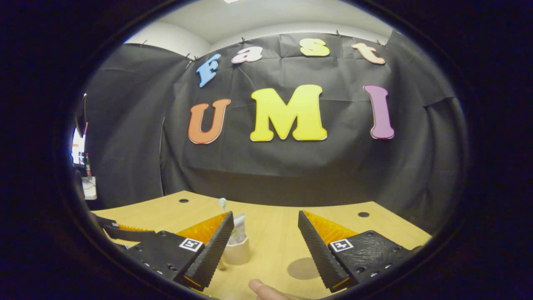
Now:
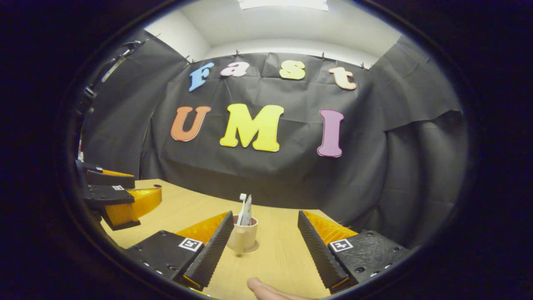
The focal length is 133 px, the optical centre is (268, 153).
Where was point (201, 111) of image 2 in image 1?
[220, 105]
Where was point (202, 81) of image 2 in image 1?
[212, 73]
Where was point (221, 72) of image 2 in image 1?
[232, 60]
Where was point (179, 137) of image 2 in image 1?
[199, 139]
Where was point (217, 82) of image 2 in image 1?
[231, 71]
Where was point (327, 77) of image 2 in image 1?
[353, 53]
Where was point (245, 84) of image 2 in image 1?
[265, 67]
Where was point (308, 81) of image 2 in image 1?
[335, 57]
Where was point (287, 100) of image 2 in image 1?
[321, 78]
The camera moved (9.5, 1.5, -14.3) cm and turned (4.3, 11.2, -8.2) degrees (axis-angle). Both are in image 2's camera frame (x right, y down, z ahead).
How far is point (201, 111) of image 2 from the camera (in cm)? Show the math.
Match in image 1: (220, 105)
Lens distortion: too large to triangulate
Depth by eye ≈ 81.8 cm
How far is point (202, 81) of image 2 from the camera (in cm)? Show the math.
Match in image 1: (212, 73)
Lens distortion: too large to triangulate
Depth by eye ≈ 85.8 cm
